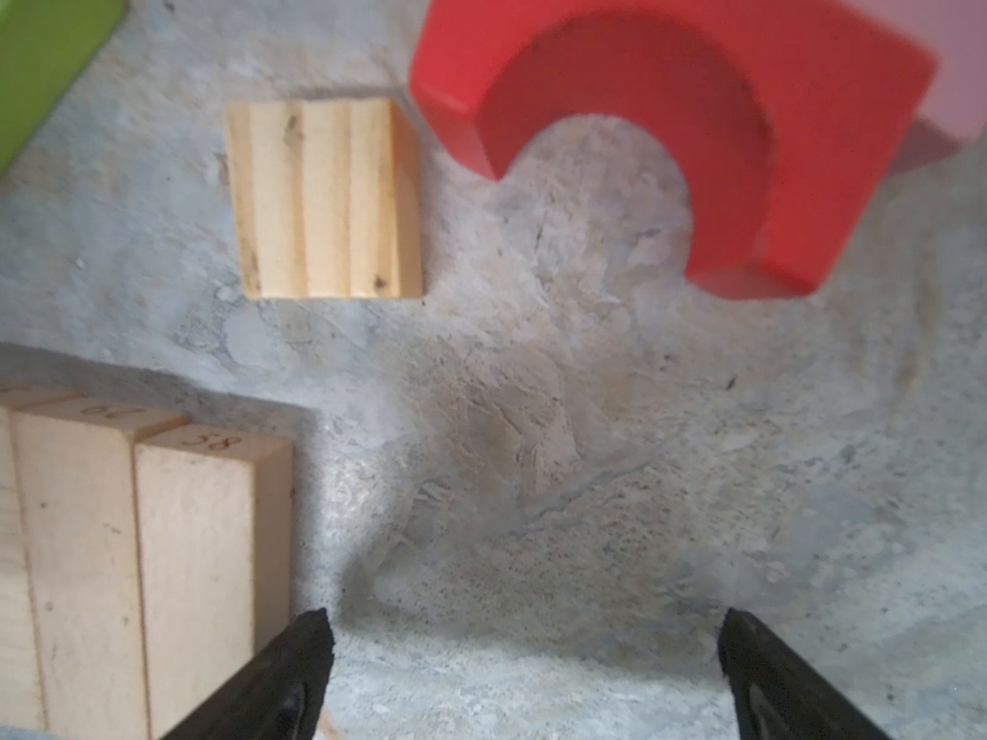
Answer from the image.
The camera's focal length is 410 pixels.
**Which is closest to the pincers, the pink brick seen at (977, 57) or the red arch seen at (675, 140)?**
red arch

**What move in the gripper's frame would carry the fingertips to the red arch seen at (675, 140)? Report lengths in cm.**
right 2.8, up 9.3, forward 2.4

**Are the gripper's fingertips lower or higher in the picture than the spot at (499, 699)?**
higher

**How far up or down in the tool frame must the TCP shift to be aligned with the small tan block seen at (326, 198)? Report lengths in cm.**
up 8.4

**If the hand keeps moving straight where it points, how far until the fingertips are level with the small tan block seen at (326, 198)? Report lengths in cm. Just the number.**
1.7

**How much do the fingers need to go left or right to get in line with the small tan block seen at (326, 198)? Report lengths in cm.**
left 3.3

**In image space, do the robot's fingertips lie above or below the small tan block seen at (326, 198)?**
below

